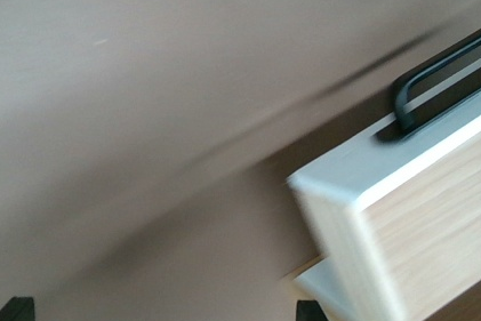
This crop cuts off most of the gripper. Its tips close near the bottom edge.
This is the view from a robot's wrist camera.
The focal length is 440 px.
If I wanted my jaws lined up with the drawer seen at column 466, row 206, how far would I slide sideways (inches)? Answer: 9.4 inches to the right
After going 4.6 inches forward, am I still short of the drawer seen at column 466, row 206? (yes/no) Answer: Yes
